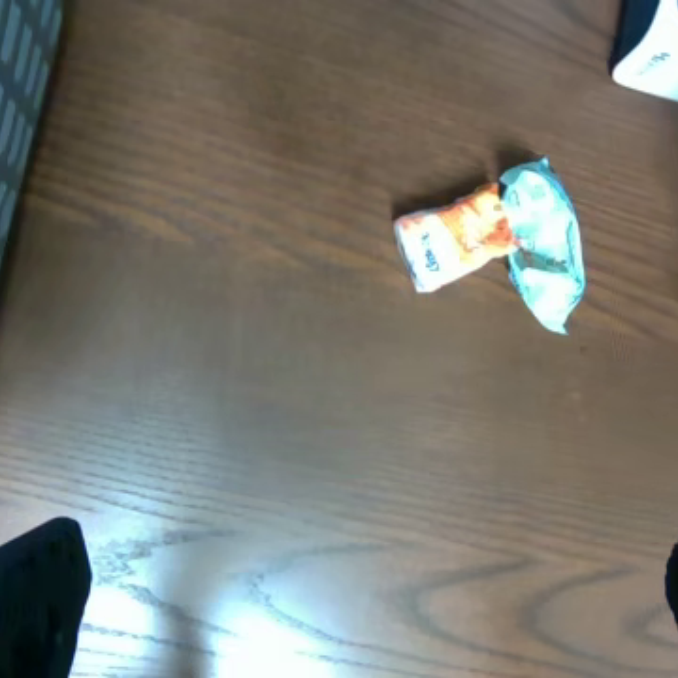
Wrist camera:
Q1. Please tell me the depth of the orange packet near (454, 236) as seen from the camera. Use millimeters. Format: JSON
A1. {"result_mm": 398}

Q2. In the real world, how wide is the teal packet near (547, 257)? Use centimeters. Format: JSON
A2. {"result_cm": 4.1}

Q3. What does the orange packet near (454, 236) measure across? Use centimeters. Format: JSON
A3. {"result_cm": 4.4}

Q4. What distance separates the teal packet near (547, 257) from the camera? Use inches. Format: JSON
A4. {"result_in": 16.2}

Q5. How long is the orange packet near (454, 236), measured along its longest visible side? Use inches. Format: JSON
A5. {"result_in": 2.8}

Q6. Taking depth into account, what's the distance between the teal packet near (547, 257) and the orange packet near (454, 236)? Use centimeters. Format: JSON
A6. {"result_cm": 6.6}

